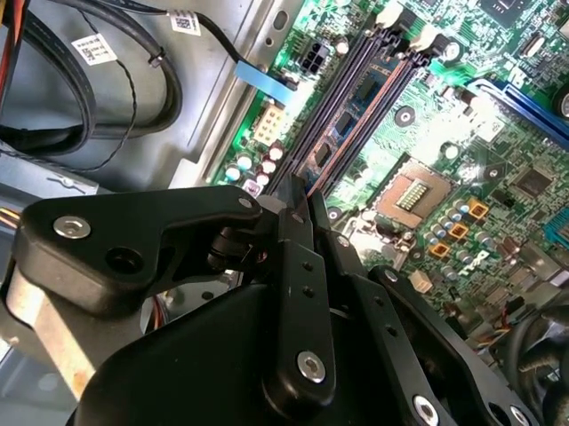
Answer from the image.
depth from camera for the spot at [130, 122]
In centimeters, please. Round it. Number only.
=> 20
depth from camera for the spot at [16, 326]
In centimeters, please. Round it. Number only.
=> 7
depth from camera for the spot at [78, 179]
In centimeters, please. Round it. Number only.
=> 16
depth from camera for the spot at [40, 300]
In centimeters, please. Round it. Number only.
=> 7
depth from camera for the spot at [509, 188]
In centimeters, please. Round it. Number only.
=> 23
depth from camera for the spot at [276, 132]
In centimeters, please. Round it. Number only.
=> 19
